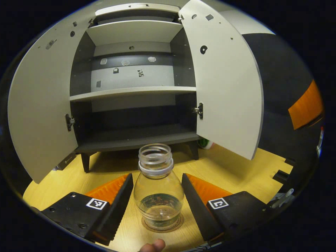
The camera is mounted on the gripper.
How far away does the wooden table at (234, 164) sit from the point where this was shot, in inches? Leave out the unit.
15.0

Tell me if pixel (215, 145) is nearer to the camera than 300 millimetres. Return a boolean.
False

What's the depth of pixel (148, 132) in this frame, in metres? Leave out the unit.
0.467

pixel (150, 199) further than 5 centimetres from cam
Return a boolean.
True

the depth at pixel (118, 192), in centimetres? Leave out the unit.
8.6

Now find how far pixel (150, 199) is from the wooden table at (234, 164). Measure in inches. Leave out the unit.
16.4

